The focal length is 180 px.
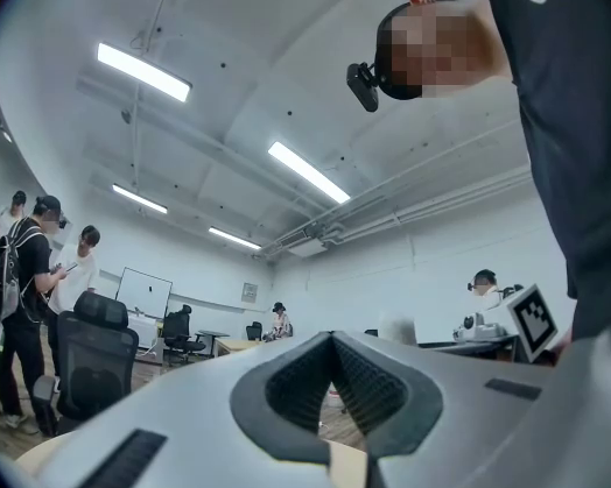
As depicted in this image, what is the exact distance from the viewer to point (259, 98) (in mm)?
2009

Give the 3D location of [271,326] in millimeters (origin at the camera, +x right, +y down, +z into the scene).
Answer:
(-1042, 2413, 4880)

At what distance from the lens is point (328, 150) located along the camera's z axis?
2676 mm

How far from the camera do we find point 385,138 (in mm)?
2321

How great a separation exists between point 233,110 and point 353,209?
2730 mm

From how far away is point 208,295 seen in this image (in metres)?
4.42

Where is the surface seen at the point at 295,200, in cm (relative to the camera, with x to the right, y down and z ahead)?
(-20.9, -87.2, 351.4)

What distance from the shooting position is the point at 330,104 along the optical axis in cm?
200.8

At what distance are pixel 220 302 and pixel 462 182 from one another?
6222mm

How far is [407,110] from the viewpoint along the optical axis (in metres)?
1.86

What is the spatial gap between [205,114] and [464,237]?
442.5 cm

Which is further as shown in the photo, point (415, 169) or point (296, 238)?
point (296, 238)

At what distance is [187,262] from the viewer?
4.29 meters

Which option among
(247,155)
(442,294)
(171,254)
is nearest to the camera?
(442,294)

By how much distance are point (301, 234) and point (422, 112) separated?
10.611ft

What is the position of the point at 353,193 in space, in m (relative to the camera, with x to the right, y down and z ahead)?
(0.980, -1.040, 3.441)

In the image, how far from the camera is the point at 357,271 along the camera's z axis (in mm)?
3436

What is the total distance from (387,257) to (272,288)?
386.9 centimetres

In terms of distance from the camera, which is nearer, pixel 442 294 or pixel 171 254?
pixel 442 294

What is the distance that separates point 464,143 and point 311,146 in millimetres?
2200

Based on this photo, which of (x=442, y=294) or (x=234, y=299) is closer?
(x=442, y=294)

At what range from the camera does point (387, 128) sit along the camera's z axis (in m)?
2.18

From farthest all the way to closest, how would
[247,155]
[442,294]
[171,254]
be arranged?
[171,254], [247,155], [442,294]
